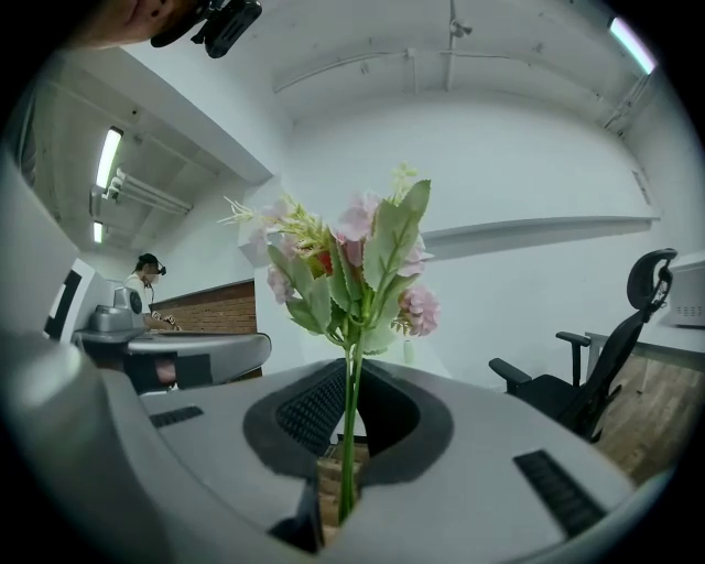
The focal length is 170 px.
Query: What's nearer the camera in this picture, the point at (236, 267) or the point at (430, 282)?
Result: The point at (430, 282).
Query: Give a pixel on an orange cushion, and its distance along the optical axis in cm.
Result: I can't answer that: there isn't an orange cushion in the photo.
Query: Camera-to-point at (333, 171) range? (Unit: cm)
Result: It's 114.7 cm away.
